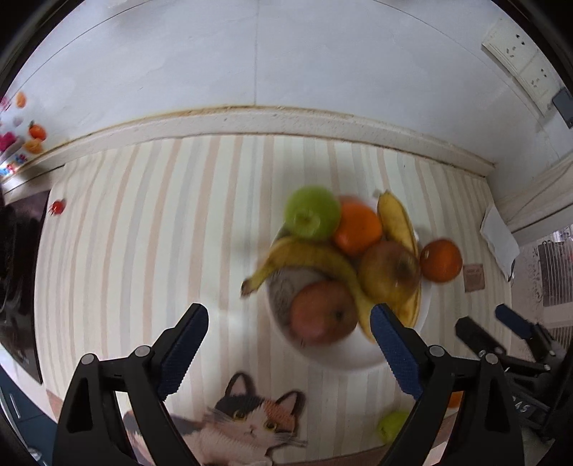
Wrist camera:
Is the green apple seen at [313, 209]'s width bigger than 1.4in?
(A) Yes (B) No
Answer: A
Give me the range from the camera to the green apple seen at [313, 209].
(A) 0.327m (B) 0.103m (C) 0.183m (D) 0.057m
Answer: C
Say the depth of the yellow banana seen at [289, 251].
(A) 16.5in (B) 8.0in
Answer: B
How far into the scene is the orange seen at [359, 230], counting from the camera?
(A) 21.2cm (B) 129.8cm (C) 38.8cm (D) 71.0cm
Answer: A
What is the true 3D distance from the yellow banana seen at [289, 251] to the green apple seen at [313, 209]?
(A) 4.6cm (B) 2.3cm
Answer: A
